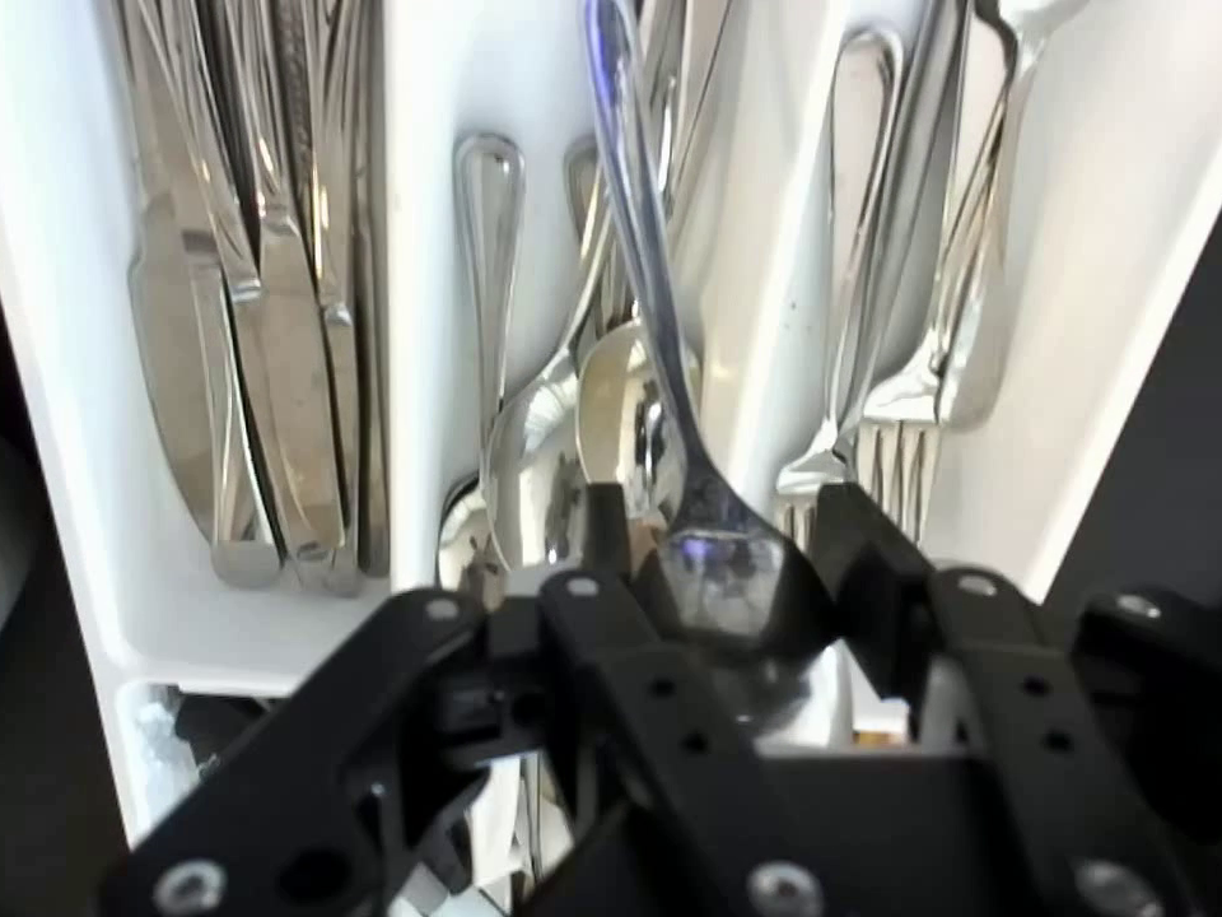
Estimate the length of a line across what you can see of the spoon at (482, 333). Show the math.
True size: about 13.0 cm
Edges: (472, 569), (491, 135)
Apparent size = sqrt((491 - 472)^2 + (569 - 135)^2) = 434 px
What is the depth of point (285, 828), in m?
0.084
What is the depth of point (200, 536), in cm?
31.4
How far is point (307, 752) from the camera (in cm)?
9.4
